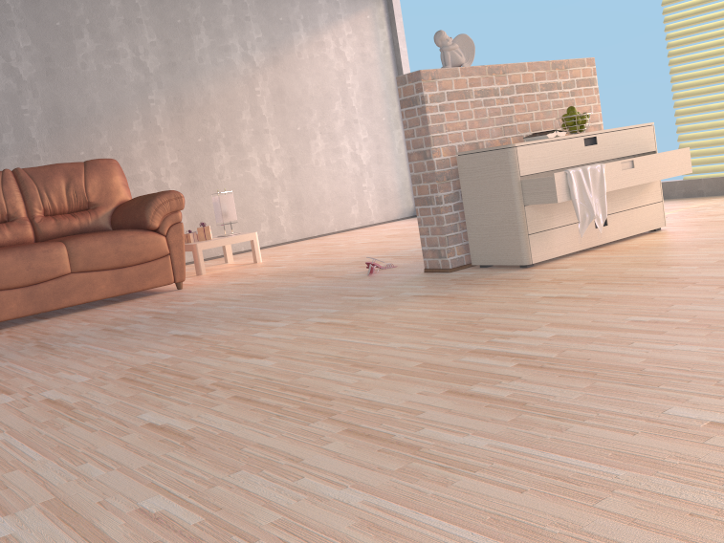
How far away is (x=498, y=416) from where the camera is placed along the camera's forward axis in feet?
6.43

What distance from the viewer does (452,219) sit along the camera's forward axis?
14.6 ft

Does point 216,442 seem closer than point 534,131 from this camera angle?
Yes

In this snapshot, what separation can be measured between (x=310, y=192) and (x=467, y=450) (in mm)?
6607

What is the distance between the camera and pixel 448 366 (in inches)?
97.9

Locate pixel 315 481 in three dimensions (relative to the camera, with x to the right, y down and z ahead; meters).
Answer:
(-0.09, 0.43, 1.74)

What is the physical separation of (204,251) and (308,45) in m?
2.30

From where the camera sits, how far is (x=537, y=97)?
4.81 meters

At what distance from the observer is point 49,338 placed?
4.32m

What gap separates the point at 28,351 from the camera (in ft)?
13.2

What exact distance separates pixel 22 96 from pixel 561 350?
5546mm

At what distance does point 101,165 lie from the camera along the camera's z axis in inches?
239

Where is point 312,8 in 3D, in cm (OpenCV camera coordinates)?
(-49, -258, 823)

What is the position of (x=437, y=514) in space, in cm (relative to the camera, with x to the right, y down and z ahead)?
(13, 42, 148)

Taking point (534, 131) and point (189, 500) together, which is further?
point (534, 131)

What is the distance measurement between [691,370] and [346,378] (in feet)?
3.21

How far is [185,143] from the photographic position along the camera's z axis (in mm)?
7468

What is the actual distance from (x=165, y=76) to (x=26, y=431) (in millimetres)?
5344

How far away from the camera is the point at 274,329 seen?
357 centimetres

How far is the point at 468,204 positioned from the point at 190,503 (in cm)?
290

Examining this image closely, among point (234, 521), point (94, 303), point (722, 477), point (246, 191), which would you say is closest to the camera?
point (722, 477)

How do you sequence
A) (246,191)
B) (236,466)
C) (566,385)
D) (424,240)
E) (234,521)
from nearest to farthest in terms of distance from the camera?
(234,521) < (236,466) < (566,385) < (424,240) < (246,191)

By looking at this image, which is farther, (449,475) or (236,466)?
(236,466)
